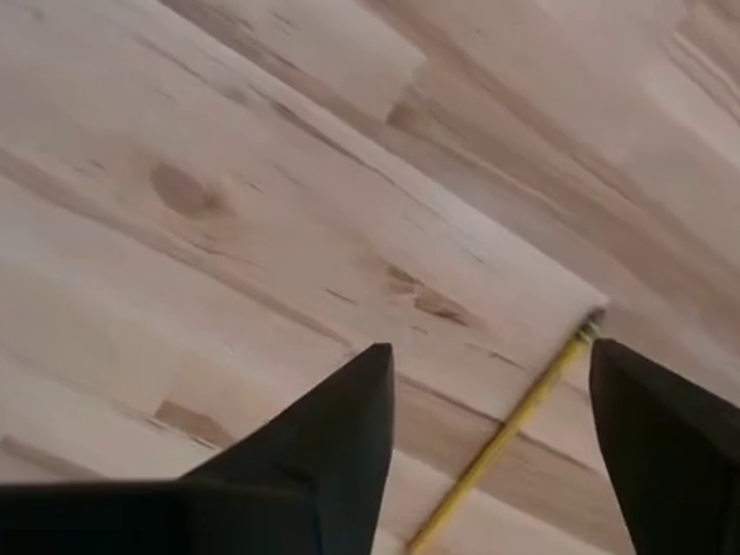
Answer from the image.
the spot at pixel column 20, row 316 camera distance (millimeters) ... 273
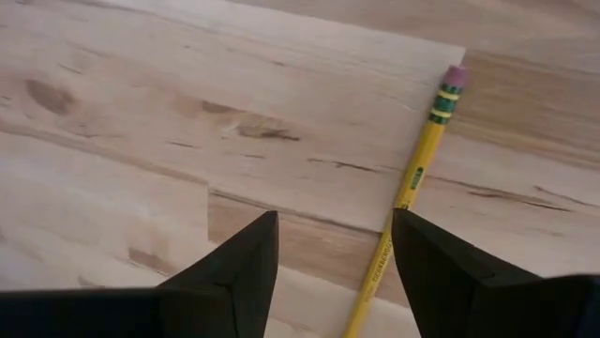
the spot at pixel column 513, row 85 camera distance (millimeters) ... 106
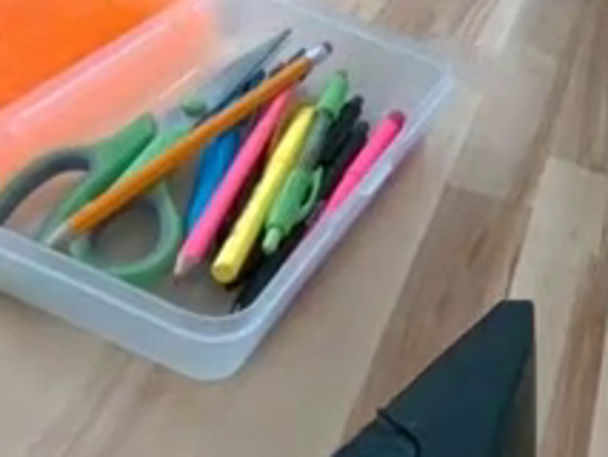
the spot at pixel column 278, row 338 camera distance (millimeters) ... 361
